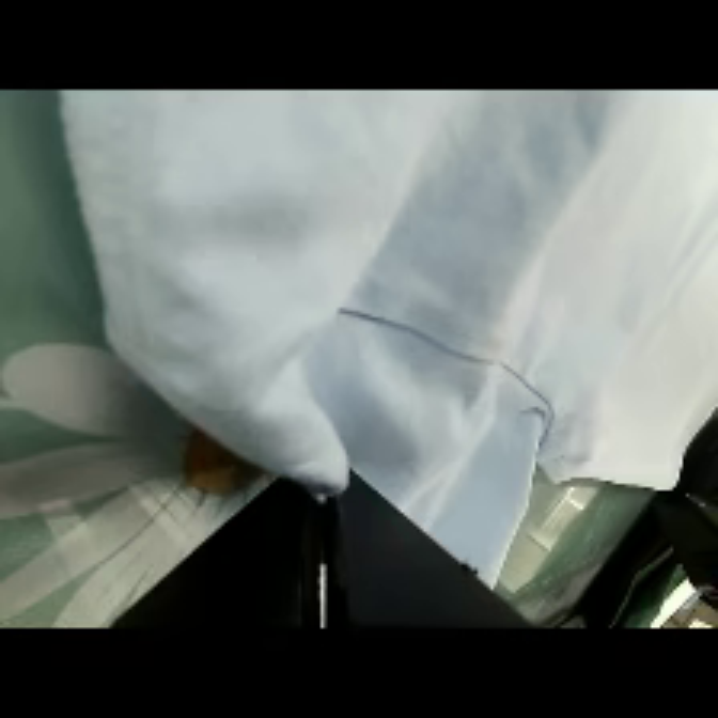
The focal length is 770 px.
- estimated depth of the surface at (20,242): 96 millimetres.
